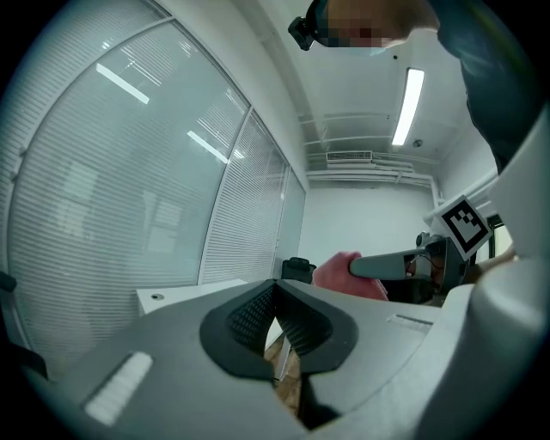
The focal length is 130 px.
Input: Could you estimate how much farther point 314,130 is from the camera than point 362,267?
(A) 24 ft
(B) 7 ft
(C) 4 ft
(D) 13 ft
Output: (B)
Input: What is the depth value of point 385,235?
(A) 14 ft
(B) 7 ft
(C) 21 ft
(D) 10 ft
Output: (B)
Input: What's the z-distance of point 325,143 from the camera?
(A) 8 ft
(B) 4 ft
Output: (A)
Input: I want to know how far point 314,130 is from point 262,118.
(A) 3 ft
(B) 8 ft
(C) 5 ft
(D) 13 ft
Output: (C)
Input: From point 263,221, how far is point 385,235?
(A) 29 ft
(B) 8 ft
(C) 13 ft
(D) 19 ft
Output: (B)
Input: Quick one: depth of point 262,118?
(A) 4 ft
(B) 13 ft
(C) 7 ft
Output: (A)
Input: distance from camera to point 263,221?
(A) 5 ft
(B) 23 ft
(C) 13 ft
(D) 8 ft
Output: (A)
